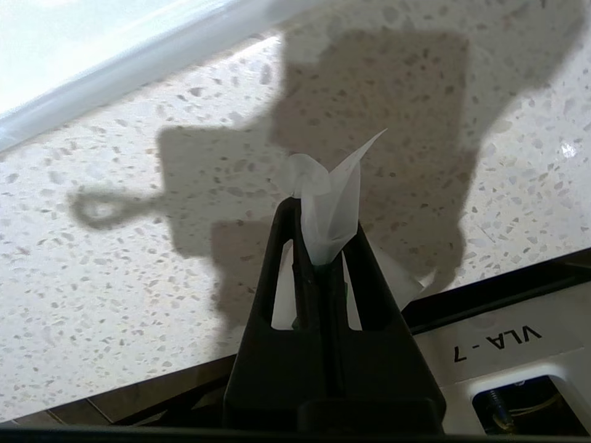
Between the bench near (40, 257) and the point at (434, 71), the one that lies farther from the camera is the bench near (40, 257).
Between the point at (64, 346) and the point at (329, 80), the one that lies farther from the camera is the point at (64, 346).
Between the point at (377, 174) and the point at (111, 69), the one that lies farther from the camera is the point at (111, 69).
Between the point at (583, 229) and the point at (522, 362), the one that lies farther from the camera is the point at (522, 362).
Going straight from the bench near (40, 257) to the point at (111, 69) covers 128mm.
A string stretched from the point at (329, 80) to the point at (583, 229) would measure 126mm.
